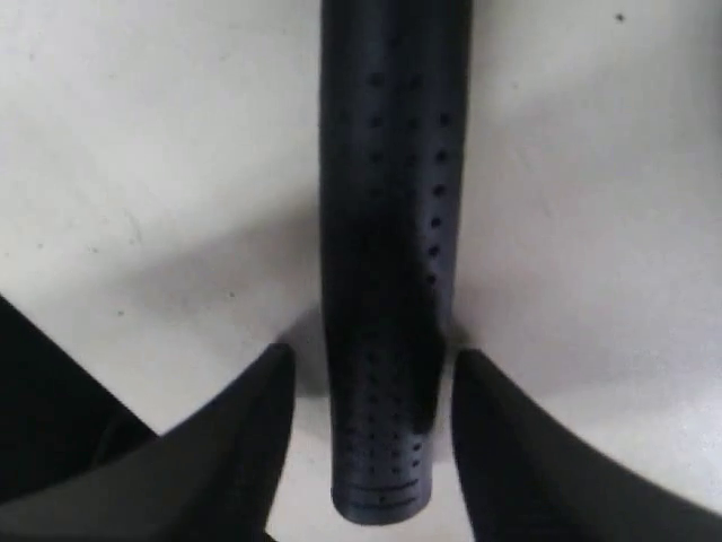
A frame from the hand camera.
Q1. Compare the table at 112,168 with the spot at pixel 320,328: which one is closer to the camera?
A1. Looks like the table at 112,168.

Q2. Compare the depth of the spot at pixel 547,365 and the spot at pixel 327,492; which is closer to the camera?
A2. The spot at pixel 547,365 is nearer the lens.

Q3. Calculate the distance from the spot at pixel 547,365 to the table at 112,168.
A3. It's about 10.0 cm.

Q4. Range to the spot at pixel 99,124?
A4. I'd say 9.8 cm.

Q5. How do the spot at pixel 149,333 and the spot at pixel 652,63 compare, which is closer to the camera?
A5. Pretty sure it's the spot at pixel 652,63.

Q6. So how far away from us is the spot at pixel 605,133 in this picture?
A6. Approximately 9.6 cm.

Q7. The spot at pixel 605,133 to the spot at pixel 652,63, how far?
A7. Close to 1.3 cm.

Q8. For the log: distance between the spot at pixel 320,328 and the spot at pixel 149,333?
A8. About 3.9 cm.

